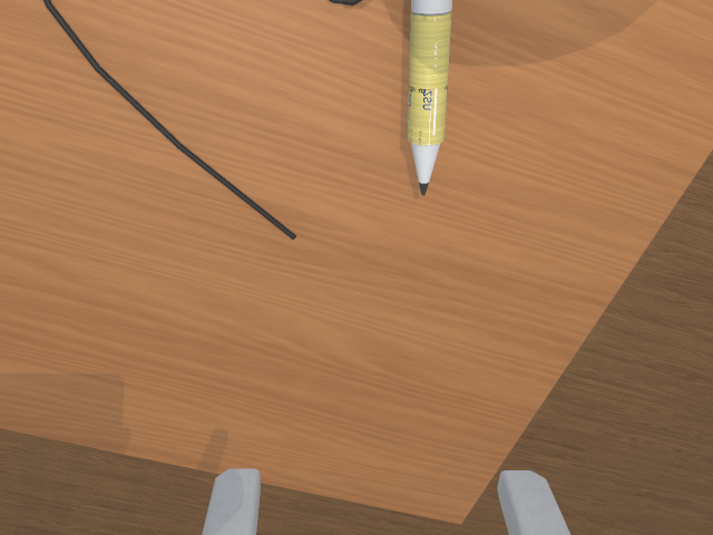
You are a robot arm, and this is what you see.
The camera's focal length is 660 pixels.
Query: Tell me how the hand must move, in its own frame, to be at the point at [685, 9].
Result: right by 0.162 m / up by 0.022 m / forward by 0.257 m
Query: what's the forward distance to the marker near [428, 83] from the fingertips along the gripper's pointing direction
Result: 0.235 m
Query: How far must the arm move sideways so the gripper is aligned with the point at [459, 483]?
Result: right by 0.091 m
